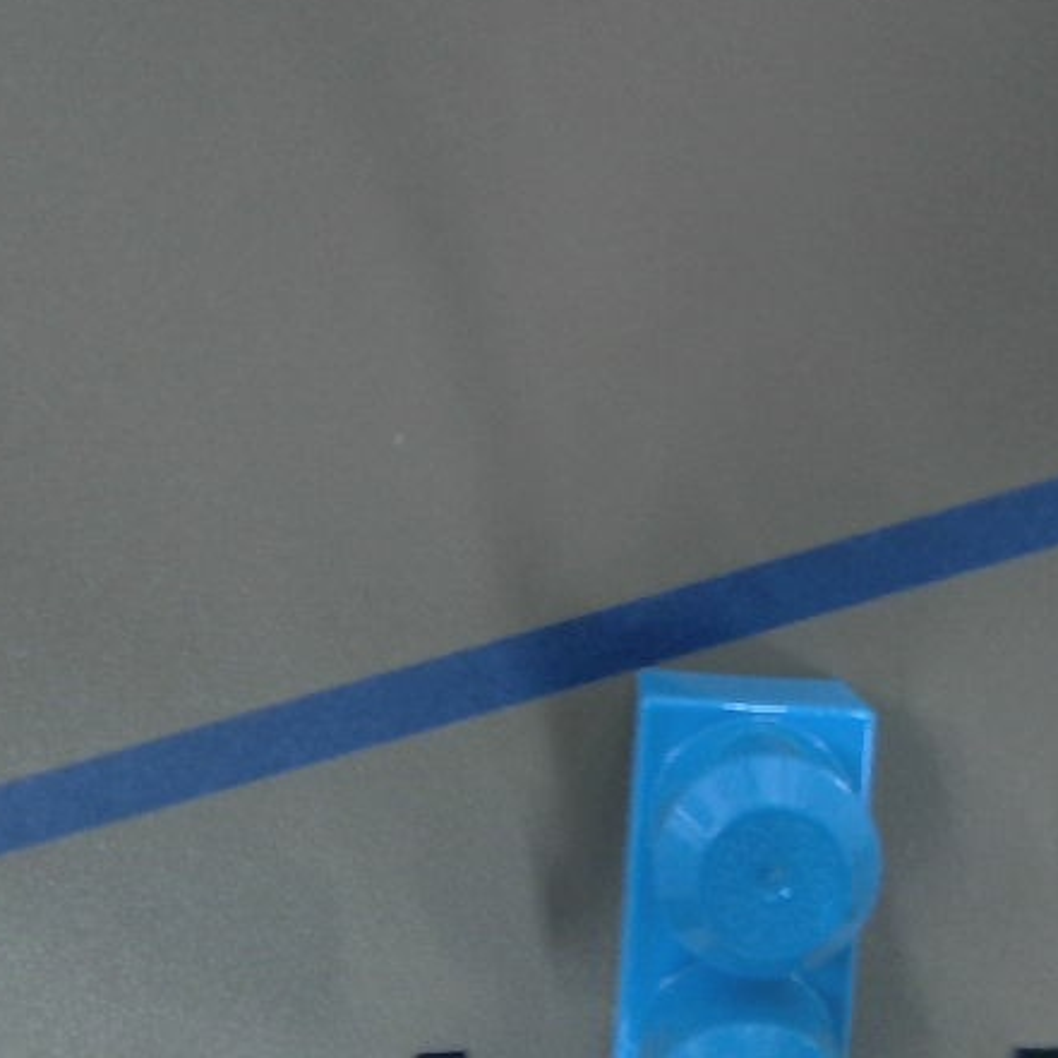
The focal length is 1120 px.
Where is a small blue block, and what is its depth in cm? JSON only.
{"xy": [752, 840], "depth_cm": 13.8}
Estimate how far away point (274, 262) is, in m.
0.16
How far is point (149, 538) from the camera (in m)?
0.16
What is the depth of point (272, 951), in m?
0.17
